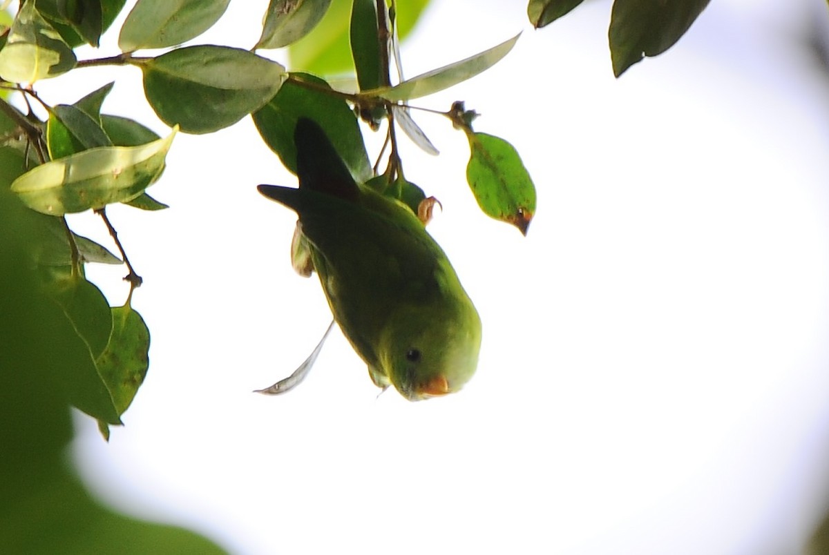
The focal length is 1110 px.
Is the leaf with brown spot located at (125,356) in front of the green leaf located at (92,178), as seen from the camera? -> No
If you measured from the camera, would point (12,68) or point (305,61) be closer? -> Point (12,68)
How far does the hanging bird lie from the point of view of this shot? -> 488 mm
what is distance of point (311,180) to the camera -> 458 mm
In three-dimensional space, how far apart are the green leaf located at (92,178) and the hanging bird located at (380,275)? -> 157 mm
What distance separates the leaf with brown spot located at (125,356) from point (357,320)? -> 117 mm
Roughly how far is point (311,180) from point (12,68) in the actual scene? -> 133 mm
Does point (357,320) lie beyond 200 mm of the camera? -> Yes
